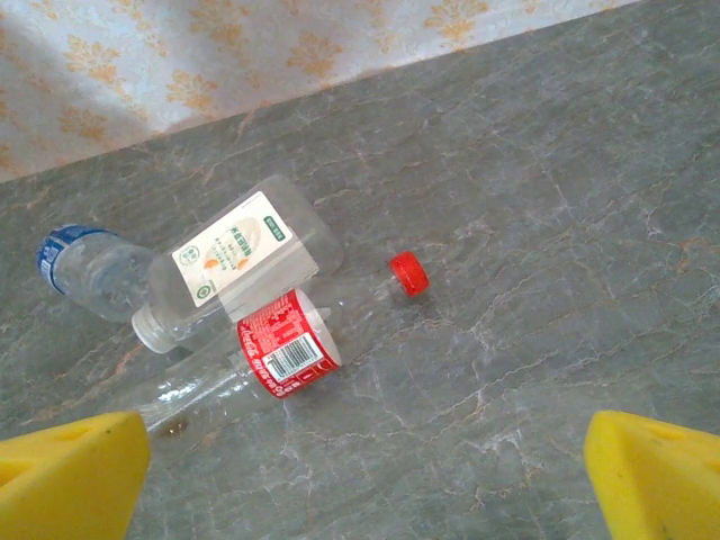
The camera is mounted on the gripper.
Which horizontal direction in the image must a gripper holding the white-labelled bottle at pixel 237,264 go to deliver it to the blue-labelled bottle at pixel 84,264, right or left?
Left

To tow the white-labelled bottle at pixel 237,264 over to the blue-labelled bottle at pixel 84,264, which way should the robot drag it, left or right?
Left

